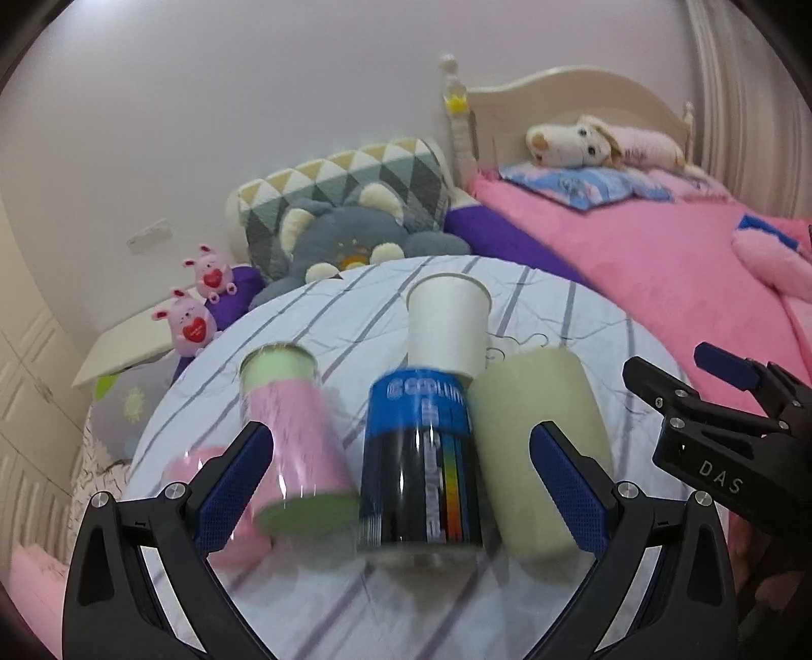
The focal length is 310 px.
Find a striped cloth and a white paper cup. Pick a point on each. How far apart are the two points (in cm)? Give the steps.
Striped cloth: pixel (345, 328), depth: about 32.3 cm
White paper cup: pixel (449, 305), depth: about 22.5 cm
Offset in the image plane: about 9.4 cm
Depth offset = 32.3 - 22.5 = 9.8 cm
Total distance = sqrt(offset in the image plane^2 + depth offset^2) = sqrt(9.4^2 + 9.8^2) = 13.6 cm
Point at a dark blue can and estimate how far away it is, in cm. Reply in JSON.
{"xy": [418, 480], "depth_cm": 13.5}
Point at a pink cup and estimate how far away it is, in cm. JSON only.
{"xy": [305, 493], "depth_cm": 13.6}
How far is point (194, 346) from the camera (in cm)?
55.5
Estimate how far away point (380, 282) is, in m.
0.38
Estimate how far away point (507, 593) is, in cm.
12.2
